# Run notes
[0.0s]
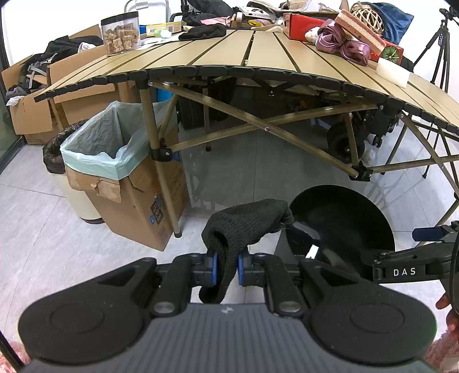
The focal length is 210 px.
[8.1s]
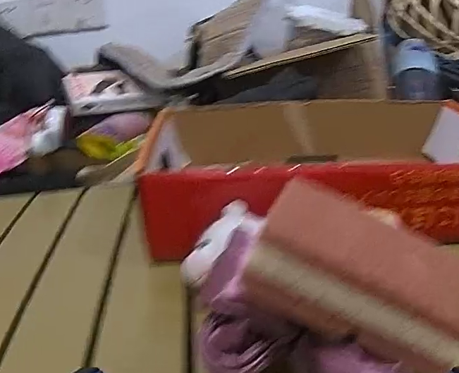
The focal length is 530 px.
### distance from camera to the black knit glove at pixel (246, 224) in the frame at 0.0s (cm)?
It's 12.7 cm away.

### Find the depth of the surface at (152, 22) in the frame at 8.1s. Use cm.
Around 107.3 cm.

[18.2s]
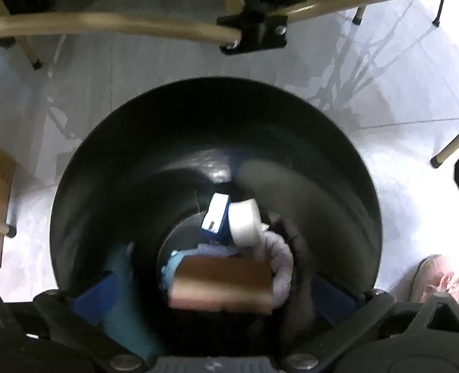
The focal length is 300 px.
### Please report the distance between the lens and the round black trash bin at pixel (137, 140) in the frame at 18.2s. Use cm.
Around 23.6 cm.

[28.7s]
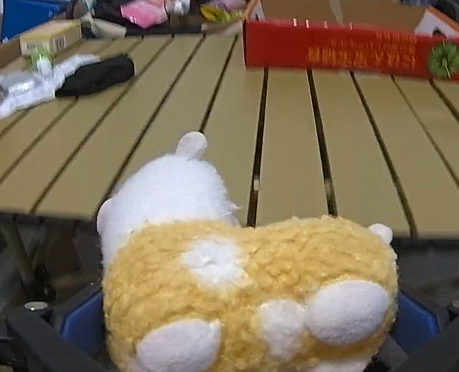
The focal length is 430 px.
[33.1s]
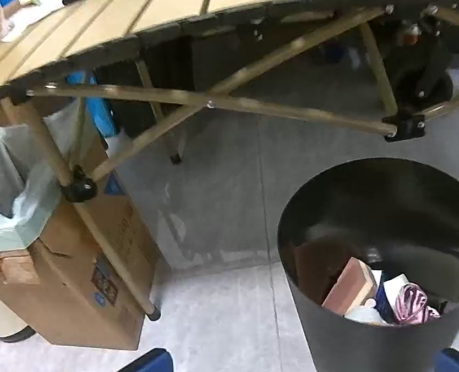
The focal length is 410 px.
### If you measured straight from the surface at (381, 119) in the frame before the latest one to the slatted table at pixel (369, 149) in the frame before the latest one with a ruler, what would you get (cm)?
About 7.4 cm apart.

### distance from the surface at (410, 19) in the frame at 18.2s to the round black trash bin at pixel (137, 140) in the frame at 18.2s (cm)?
Best guess: 94.2 cm.

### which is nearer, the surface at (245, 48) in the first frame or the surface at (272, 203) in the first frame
The surface at (272, 203) in the first frame is in front.

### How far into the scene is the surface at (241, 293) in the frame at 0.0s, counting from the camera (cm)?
51.0 cm, roughly.

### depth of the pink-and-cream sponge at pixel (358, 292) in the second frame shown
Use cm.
Roughly 19.9 cm.

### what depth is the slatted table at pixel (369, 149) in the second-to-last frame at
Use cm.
Somewhere near 39.4 cm.

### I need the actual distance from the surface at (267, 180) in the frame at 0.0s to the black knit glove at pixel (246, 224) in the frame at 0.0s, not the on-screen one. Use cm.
Close to 68.0 cm.

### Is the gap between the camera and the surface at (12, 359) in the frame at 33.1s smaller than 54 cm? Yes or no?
no

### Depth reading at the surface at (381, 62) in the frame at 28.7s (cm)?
Around 55.6 cm.

